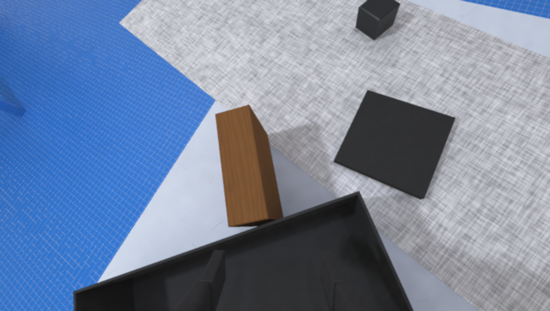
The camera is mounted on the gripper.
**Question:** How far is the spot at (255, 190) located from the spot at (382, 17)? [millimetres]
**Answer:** 236 millimetres

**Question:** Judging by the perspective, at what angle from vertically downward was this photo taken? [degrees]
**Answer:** 20°

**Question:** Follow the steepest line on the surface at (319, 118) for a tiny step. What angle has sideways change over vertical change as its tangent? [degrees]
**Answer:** 90°

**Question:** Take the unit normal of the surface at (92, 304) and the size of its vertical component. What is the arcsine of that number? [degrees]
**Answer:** 0°

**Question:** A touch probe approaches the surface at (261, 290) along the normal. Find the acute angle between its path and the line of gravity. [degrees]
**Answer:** 0°

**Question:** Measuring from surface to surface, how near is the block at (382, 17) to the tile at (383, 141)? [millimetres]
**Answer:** 74 millimetres

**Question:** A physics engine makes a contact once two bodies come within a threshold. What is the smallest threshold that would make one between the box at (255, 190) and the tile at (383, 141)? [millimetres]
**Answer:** 66 millimetres

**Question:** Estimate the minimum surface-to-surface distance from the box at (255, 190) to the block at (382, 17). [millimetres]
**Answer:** 174 millimetres

